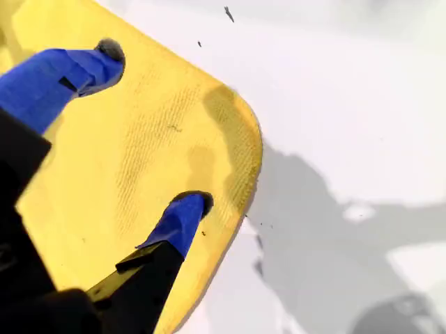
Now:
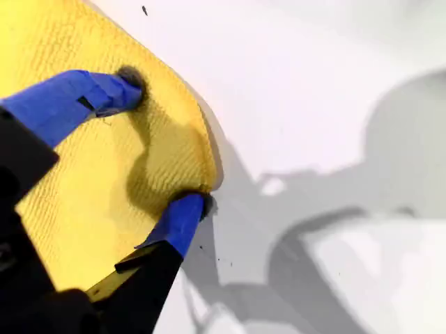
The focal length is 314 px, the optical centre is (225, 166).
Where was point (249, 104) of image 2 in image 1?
[279, 99]
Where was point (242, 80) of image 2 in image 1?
[273, 84]
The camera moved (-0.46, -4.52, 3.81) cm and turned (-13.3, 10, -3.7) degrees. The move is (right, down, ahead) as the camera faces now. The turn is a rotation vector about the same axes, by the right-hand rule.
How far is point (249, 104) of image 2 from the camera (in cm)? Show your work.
In image 1: (279, 99)
Lens distortion: small
Corrected for the turn = (279, 99) rotated by (13.3, -10, 3.7) degrees = (232, 21)
Parallax in y = 21 − 104 = -83 px
Pixels from centre = 21 − 166 = -145 px
Depth = (focal length × move down − pixels from centre × move ahead) ÷ parallax = (314 × (-4.52) − (-145) × 3.81) ÷ (-83) = (-1419.28 − (-552.45)) ÷ (-83) = -866.83 ÷ (-83) = 10.4 cm
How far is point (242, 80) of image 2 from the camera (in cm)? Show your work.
In image 1: (273, 84)
Lens distortion: small
Corrected for the turn = (273, 84) rotated by (13.3, -10, 3.7) degrees = (228, 3)
Parallax in y = 3 − 80 = -77 px
Pixels from centre = 3 − 166 = -163 px
Depth = (focal length × move down − pixels from centre × move ahead) ÷ parallax = (314 × (-4.52) − (-163) × 3.81) ÷ (-77) = (-1419.28 − (-621.03)) ÷ (-77) = -798.25 ÷ (-77) = 10.4 cm
